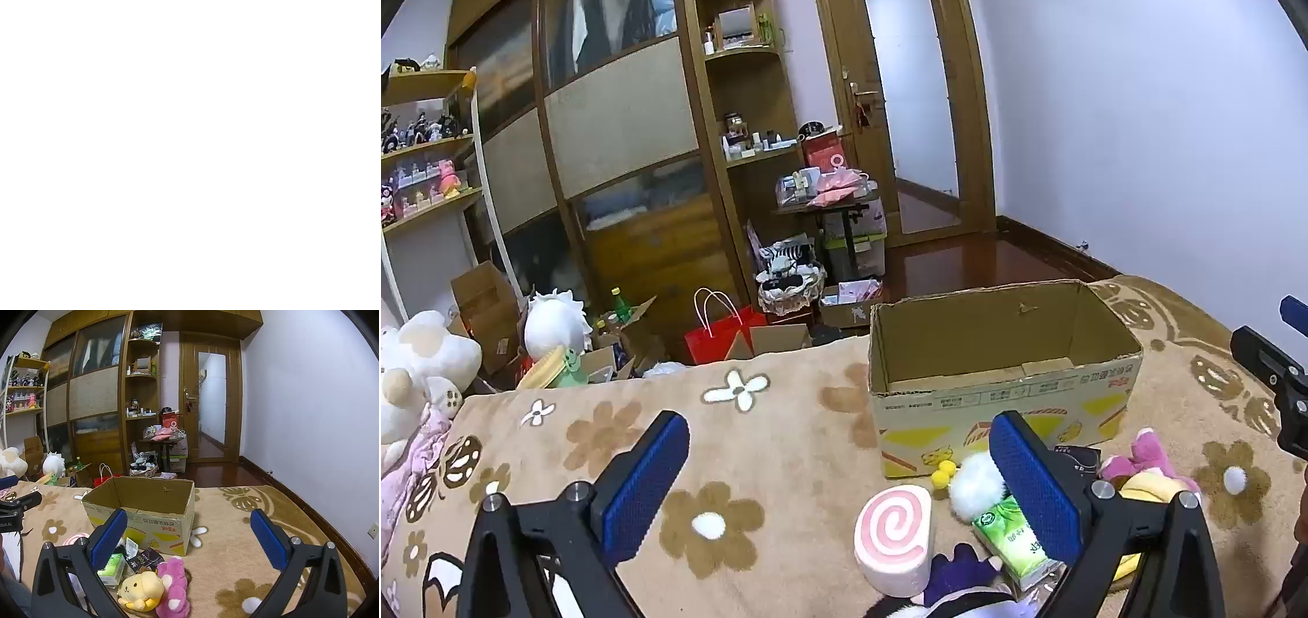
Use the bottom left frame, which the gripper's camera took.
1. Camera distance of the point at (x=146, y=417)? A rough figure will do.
134 cm.
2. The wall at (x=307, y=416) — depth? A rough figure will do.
85 cm.
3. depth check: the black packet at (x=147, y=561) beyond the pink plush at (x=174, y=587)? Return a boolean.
True
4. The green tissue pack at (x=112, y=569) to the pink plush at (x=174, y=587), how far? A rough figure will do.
11 cm.
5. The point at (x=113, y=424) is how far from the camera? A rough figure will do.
133 cm.
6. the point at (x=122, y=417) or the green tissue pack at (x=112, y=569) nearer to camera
The green tissue pack at (x=112, y=569).
